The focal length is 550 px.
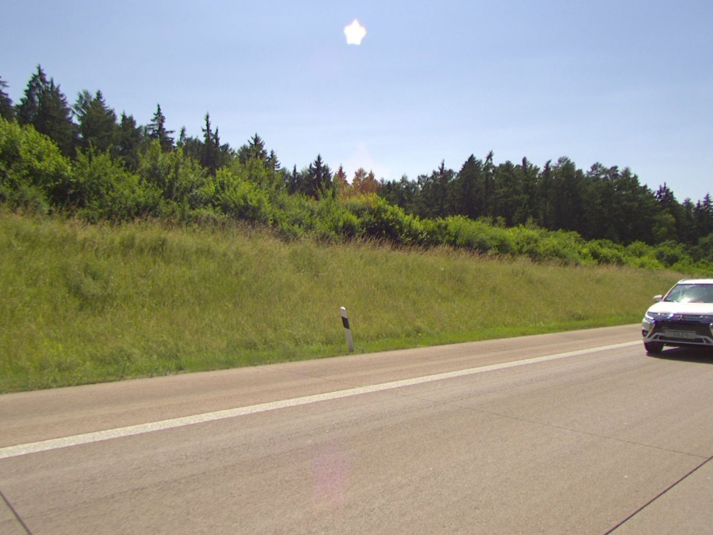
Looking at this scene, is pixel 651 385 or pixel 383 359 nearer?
pixel 651 385

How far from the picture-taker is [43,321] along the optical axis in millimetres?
10615

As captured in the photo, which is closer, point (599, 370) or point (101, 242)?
point (599, 370)

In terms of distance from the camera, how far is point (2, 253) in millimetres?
12564

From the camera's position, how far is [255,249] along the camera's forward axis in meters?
18.5

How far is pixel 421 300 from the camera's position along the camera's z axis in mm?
20844

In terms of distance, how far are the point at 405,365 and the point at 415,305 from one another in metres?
10.3

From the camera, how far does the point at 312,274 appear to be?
61.8 feet

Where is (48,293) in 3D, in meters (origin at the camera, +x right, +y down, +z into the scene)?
(-7.18, 0.57, 12.09)

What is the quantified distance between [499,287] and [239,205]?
39.2 feet

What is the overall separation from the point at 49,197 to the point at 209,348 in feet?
39.9

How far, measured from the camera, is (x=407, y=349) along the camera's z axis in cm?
1231

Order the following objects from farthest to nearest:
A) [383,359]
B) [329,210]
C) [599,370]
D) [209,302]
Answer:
1. [329,210]
2. [209,302]
3. [383,359]
4. [599,370]

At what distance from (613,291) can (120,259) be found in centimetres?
2851

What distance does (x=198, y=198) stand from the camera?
23751 millimetres

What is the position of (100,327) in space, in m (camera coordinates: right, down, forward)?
(-5.38, 1.21, 10.98)

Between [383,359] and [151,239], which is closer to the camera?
[383,359]

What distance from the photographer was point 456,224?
33880 millimetres

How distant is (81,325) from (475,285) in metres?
17.0

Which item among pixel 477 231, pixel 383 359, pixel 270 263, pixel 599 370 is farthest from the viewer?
pixel 477 231

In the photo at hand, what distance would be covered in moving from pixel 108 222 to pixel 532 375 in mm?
15369

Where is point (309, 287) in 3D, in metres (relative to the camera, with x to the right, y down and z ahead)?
(-1.54, 0.61, 17.45)

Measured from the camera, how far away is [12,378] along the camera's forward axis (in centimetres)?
763
